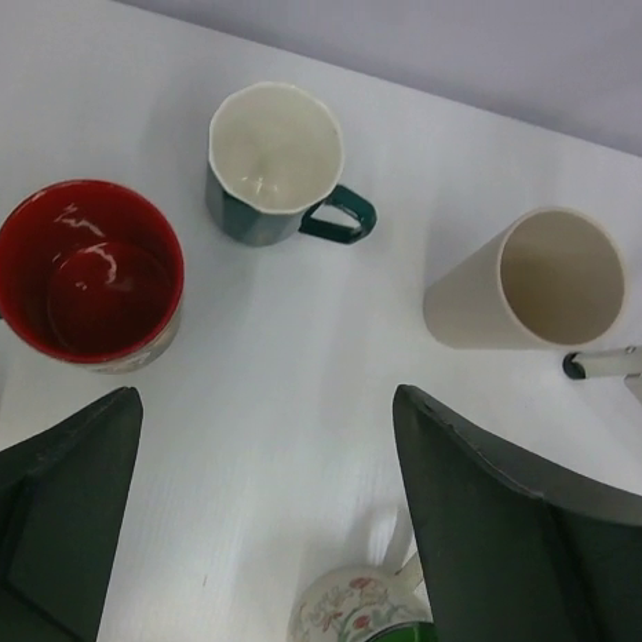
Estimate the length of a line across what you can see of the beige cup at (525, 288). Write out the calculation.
Physical span ~ 8.0 cm
Opposite edges: (525, 215), (525, 347)
Span in the image = 347 - 215 = 132 px
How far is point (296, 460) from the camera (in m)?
0.41
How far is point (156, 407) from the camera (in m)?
0.40
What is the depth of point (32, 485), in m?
0.08
